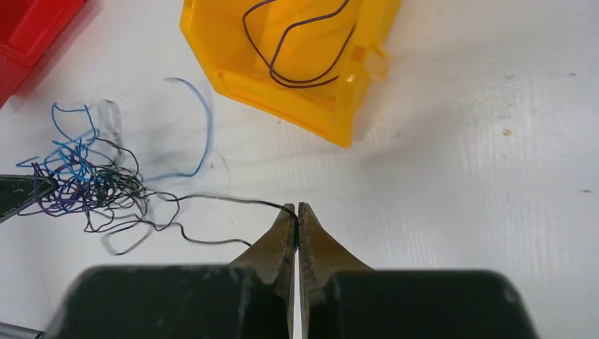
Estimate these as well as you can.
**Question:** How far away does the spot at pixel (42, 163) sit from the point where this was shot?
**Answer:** About 0.423 m from the camera.

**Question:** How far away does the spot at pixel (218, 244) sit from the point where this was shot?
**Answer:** About 0.314 m from the camera.

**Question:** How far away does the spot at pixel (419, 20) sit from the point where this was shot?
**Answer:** About 0.206 m from the camera.

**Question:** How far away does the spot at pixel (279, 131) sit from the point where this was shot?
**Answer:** About 0.265 m from the camera.

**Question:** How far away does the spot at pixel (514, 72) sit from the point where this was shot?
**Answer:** About 0.188 m from the camera.

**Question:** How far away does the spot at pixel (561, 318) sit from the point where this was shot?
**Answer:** About 0.201 m from the camera.

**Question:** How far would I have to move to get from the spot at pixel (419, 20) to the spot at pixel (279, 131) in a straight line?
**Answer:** roughly 0.134 m

